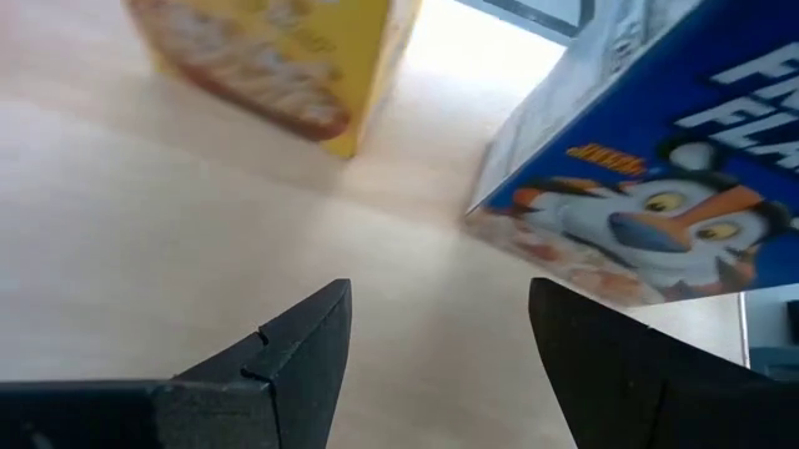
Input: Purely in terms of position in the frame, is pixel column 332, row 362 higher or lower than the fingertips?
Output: In the frame, pixel column 332, row 362 appears lower than the fingertips.
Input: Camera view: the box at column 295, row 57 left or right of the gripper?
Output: I'm going with left.
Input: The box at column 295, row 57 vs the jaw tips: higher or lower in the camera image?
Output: In the camera image, the box at column 295, row 57 appears higher than the jaw tips.
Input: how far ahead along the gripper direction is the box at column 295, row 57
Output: Close to 0.6 inches.
